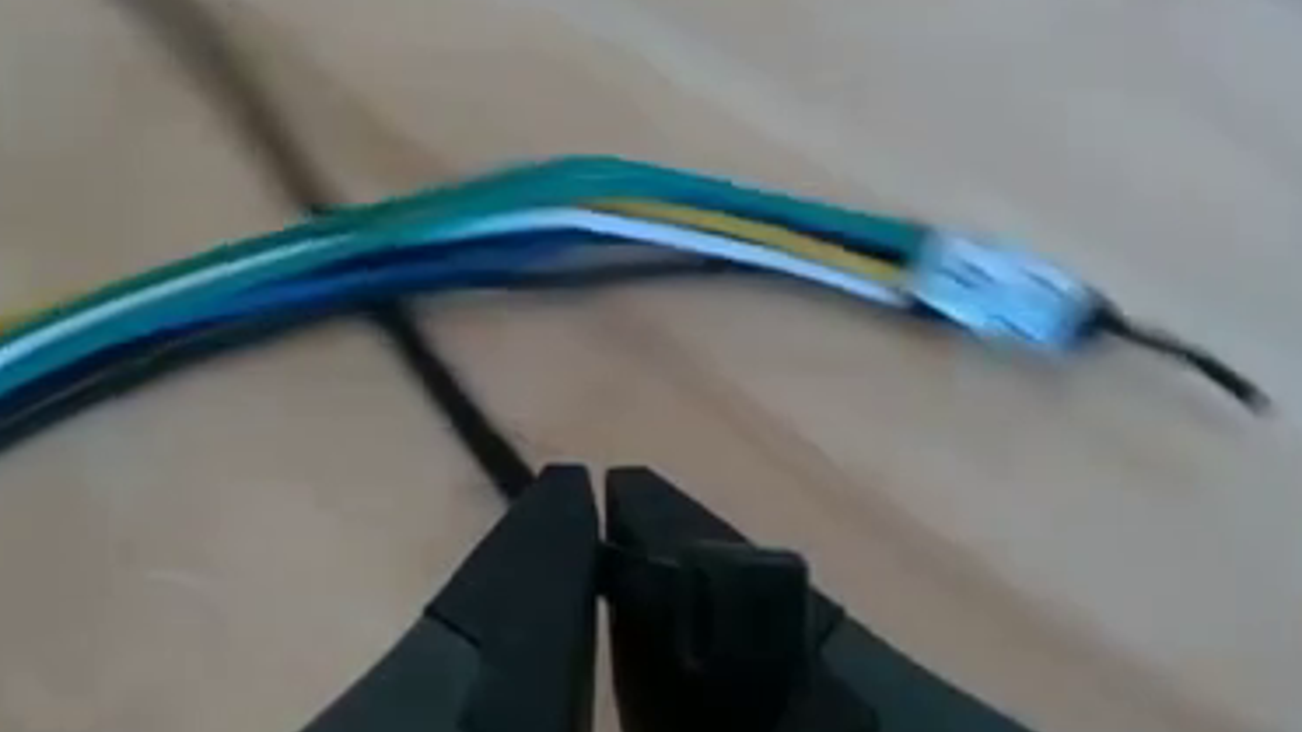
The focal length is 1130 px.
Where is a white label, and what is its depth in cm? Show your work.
Pixel: (985, 288)
Edge pixels: (914, 266), (1087, 323)
Apparent span = √((1087 − 914)² + (323 − 266)²) = 182 px
Real span ≈ 2.3 cm
Depth = focal length × real span / apparent span = 1130 × 2.3 / 182 = 14.3 cm
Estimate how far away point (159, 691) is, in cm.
12.9
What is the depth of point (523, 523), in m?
0.086
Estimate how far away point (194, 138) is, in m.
0.175
